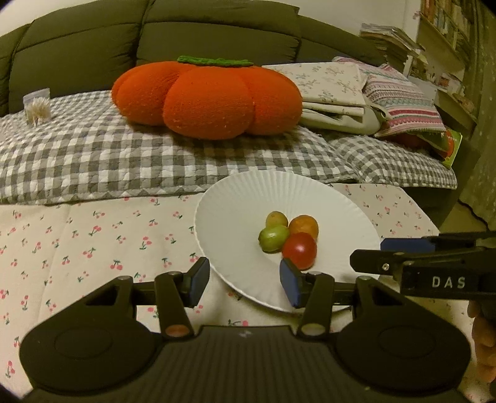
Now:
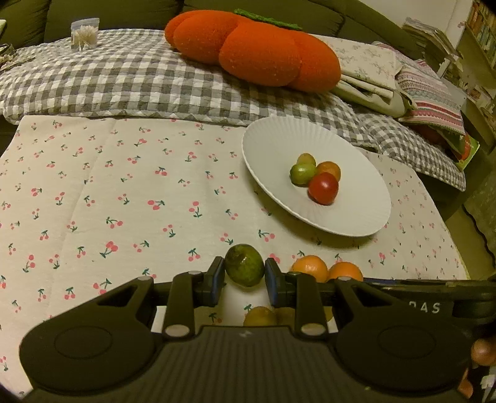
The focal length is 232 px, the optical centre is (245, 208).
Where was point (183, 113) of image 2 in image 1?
[134, 190]
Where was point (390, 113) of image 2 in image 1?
[364, 132]
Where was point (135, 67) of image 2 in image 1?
[81, 143]
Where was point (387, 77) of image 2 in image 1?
[354, 93]
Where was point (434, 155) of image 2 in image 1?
[419, 163]
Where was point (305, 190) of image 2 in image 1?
[279, 256]
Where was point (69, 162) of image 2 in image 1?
[30, 260]
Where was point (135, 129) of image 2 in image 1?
[89, 214]
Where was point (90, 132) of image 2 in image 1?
[46, 222]
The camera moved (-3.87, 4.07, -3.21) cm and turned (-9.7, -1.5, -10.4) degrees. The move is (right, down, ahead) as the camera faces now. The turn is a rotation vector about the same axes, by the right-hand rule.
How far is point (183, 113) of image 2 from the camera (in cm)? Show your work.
Same point in image 1: (134, 190)
Lens distortion: too large to triangulate
Depth ≈ 31.2 cm
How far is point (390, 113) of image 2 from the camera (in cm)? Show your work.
Same point in image 1: (364, 132)
Lens distortion: too large to triangulate
Depth ≈ 51.8 cm
